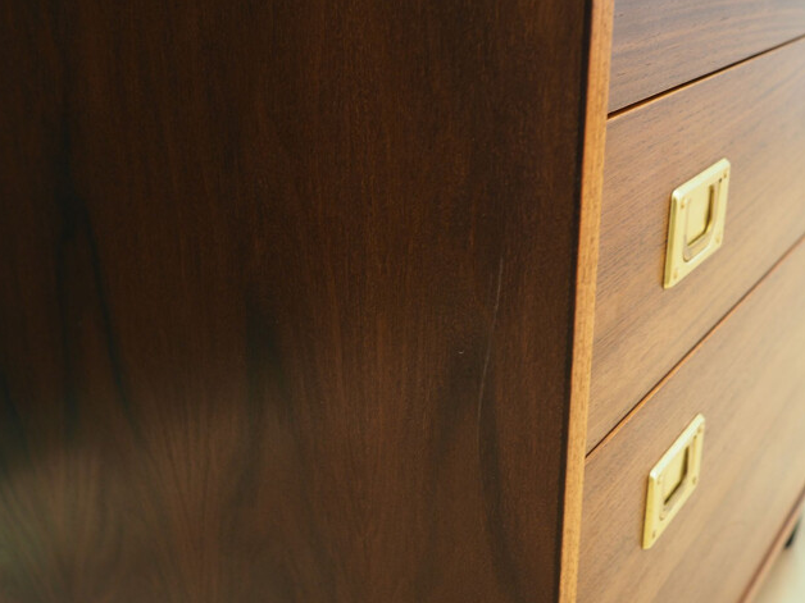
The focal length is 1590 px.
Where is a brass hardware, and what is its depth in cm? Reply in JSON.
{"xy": [673, 480], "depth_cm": 90.1}
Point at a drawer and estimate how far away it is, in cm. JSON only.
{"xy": [738, 452], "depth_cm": 104.0}
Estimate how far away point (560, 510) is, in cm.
74.2
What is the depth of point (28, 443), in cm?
89.4
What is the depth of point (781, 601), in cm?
129.8
